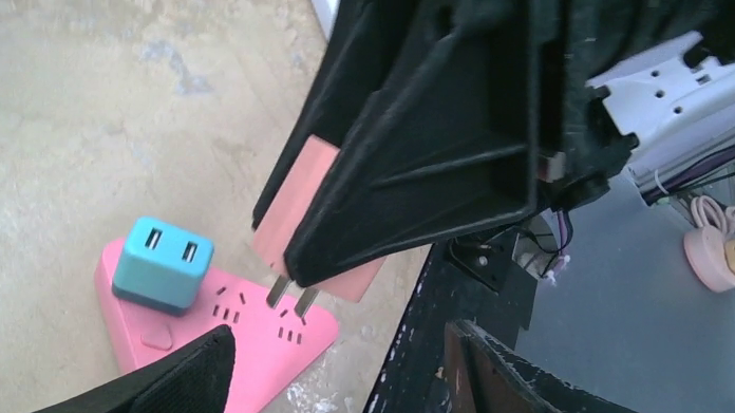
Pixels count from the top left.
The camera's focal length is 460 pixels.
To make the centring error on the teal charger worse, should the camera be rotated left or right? right
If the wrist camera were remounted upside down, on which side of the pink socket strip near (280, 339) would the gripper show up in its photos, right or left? left
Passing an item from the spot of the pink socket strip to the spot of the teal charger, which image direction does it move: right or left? left
